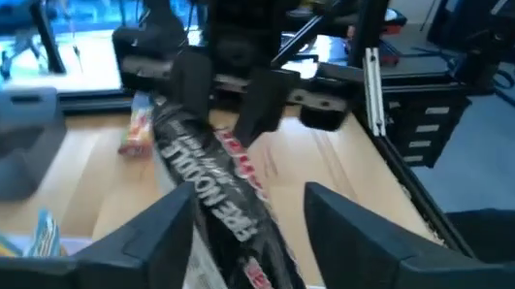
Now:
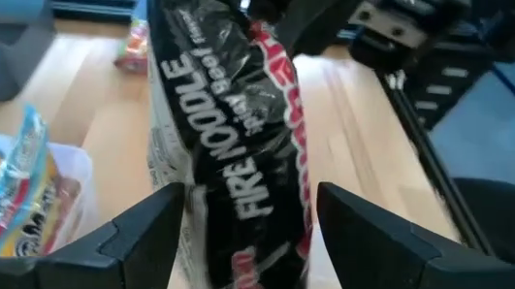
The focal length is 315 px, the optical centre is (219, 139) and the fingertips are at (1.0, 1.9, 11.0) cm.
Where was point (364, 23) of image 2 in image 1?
[299, 102]
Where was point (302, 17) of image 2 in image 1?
[249, 117]
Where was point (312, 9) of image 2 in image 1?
[255, 108]
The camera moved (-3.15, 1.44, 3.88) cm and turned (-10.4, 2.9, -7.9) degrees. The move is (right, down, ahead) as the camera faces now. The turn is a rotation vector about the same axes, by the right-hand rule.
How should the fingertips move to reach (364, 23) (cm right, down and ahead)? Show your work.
Match in image 1: (299, 102)
Lens distortion: small
Corrected for the turn = (299, 102) rotated by (10.4, -2.9, 7.9) degrees = (293, 54)
Disparity in x = 293 − 364 = -71 px
Pixels from centre = 293 − 219 = 74 px
Depth = (focal length × move right − pixels from centre × move ahead) / disparity = (315 × (-3.15) − 74 × 3.88) / (-71) = (-992.25 − 287.12) / (-71) = -1279.37 / (-71) = 18.0 cm
Right of the camera = (x − centre x) × depth / focal length = (364 − 219) × 18.0 / 315 = 8.3 cm
Down from the camera = (y − centre y) × depth / focal length = (23 − 139) × 18.0 / 315 = -6.6 cm
From the fingertips = (right, down, depth) − fingertips = (8.3, -6.6, 18.0) − (1.0, 1.9, 11.0) = (7.3, -8.5, 7.0) cm
Is that point where the fingertips would close? no
